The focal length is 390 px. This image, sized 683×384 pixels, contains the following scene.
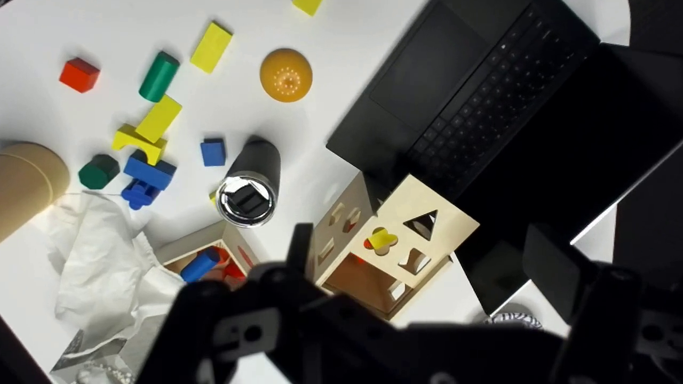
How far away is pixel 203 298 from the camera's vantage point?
103 mm

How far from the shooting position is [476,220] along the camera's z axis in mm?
558

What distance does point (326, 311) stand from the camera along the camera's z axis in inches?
3.60

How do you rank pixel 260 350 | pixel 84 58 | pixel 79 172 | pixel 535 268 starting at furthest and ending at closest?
pixel 79 172, pixel 84 58, pixel 535 268, pixel 260 350

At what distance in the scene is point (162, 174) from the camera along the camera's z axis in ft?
1.836

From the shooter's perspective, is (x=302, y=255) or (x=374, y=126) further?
(x=374, y=126)

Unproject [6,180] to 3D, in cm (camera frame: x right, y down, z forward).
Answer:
(-41.8, -1.7, 48.5)

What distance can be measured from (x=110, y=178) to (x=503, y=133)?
1.896 ft

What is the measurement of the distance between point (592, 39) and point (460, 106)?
194mm

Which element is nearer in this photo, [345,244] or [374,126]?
[345,244]

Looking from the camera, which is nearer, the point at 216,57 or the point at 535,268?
the point at 535,268

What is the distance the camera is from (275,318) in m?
0.112

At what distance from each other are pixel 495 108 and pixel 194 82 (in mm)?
425

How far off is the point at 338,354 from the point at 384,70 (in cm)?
49.6

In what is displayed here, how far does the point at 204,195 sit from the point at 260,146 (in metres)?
0.137

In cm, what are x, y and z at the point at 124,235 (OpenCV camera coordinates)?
(-34.0, 6.5, 60.5)

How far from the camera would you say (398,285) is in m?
0.636

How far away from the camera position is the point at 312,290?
10.7cm

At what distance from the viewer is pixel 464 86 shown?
55.1 cm

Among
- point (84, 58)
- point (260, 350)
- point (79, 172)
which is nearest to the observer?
point (260, 350)

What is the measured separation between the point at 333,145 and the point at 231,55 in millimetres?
184

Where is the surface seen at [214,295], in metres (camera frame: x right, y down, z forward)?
(-0.035, 0.027, 0.105)

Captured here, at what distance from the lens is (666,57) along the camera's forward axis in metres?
0.445
